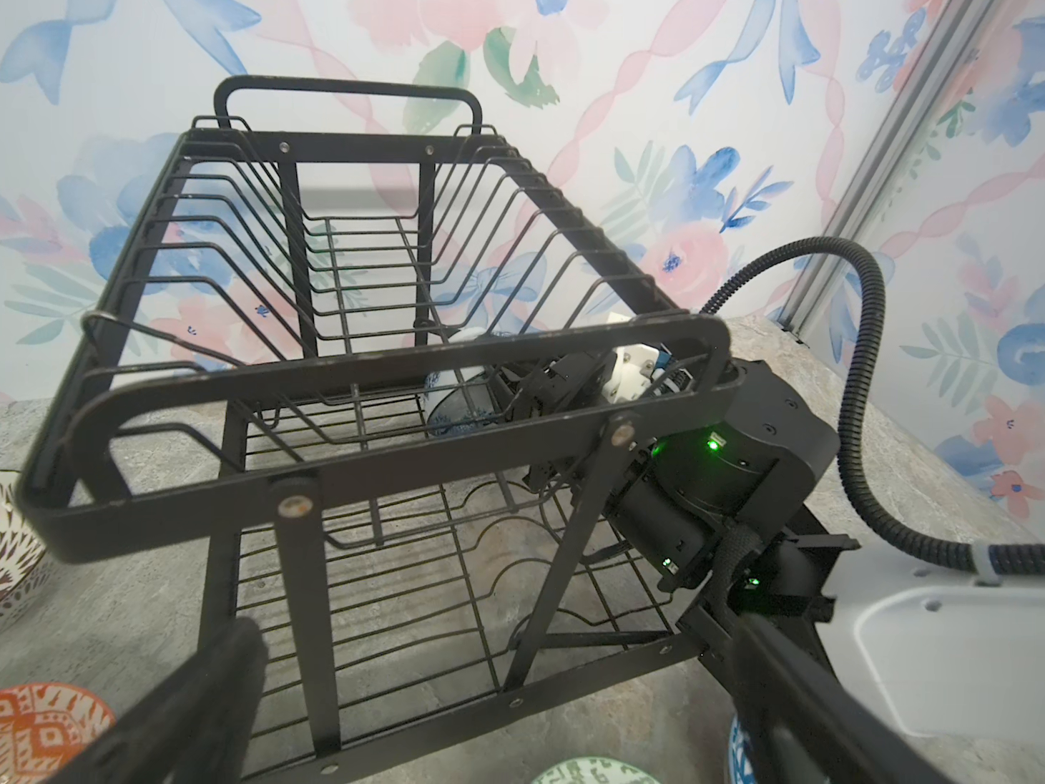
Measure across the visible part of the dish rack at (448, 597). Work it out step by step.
True size ≈ 33.2 cm
Edge pixels: (130, 229), (624, 679)
Apparent size = √((624 - 130)² + (679 - 229)²) = 668 px
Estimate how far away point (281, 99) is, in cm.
39.1
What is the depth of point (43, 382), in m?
0.454
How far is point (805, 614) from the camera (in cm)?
22.2
